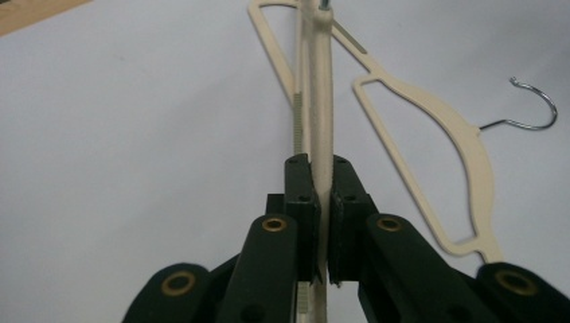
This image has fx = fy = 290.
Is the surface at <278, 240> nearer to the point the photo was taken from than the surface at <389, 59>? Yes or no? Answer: Yes.
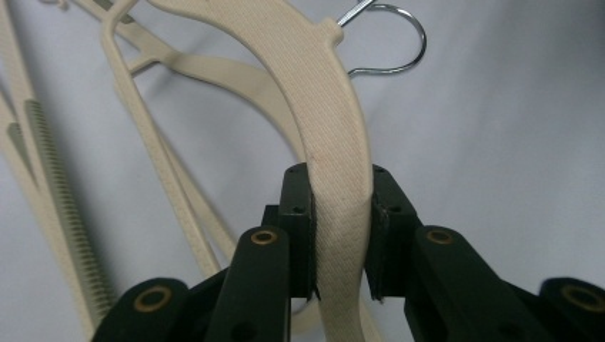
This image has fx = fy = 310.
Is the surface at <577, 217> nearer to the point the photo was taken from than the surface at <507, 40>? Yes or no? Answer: Yes.
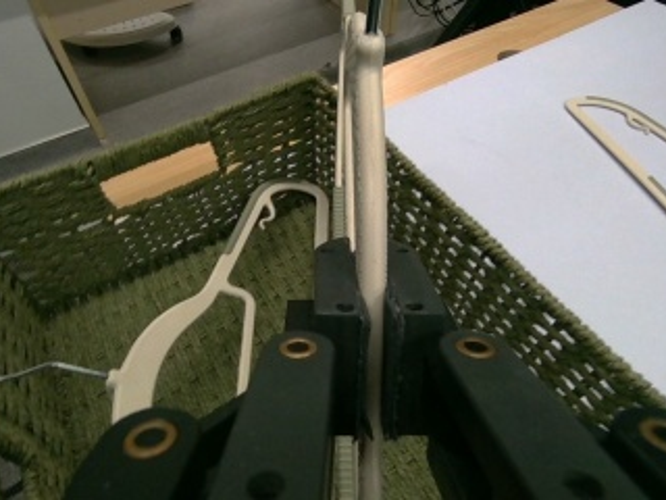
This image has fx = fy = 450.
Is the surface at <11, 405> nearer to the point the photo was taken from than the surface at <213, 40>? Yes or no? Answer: Yes.
